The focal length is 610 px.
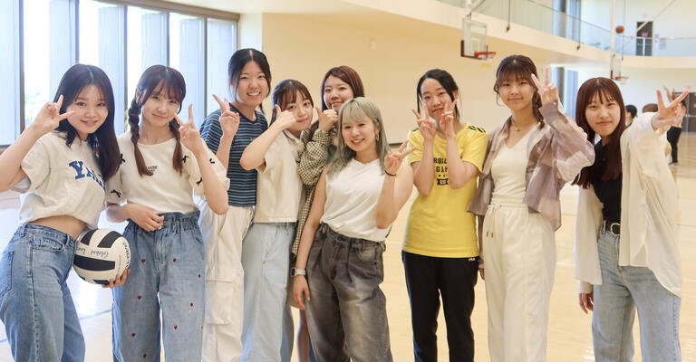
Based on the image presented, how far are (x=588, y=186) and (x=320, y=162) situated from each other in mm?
1281

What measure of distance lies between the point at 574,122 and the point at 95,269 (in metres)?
2.09

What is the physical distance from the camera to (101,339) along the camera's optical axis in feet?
12.9

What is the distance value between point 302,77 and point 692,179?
8915 mm

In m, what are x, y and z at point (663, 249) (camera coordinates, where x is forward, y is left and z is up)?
(2.68, -1.39, -0.30)

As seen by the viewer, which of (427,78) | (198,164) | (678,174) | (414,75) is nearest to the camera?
(198,164)

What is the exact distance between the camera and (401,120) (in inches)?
683

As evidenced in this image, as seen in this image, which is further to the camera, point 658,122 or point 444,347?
point 444,347

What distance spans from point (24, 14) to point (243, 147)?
8.66 meters

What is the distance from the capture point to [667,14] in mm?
29828

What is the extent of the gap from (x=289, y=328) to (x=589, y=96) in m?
1.84

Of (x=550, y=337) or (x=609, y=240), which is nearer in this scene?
(x=609, y=240)

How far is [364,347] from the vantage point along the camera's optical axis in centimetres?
272

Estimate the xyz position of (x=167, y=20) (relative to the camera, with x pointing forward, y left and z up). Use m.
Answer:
(11.56, 3.43, 3.05)

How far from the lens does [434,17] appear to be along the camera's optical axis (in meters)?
13.8

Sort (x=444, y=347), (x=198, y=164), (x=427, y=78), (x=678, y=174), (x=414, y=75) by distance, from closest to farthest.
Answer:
1. (x=198, y=164)
2. (x=427, y=78)
3. (x=444, y=347)
4. (x=678, y=174)
5. (x=414, y=75)

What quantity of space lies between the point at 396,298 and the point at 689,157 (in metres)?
17.3

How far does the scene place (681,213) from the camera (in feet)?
30.2

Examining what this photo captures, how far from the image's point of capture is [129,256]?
2.46 meters

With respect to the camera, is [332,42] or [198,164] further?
[332,42]

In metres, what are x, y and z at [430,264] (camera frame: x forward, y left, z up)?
(2.99, -0.40, -0.41)

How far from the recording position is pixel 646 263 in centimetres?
264

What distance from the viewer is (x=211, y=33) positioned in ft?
41.0
